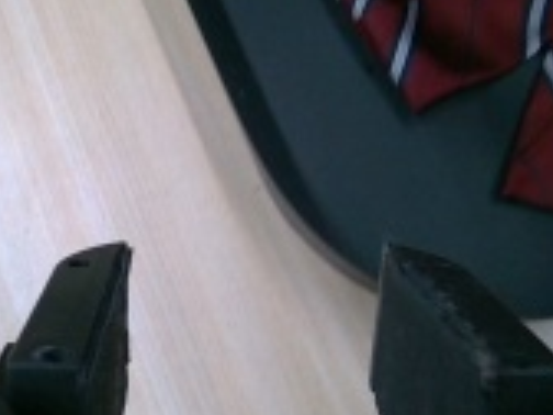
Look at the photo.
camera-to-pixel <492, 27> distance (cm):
23.0
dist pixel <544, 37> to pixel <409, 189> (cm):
6.0
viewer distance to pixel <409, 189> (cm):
22.4
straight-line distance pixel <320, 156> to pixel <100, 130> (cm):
7.2
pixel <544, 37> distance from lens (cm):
22.8
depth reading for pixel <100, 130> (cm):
23.3
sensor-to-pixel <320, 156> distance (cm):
22.7
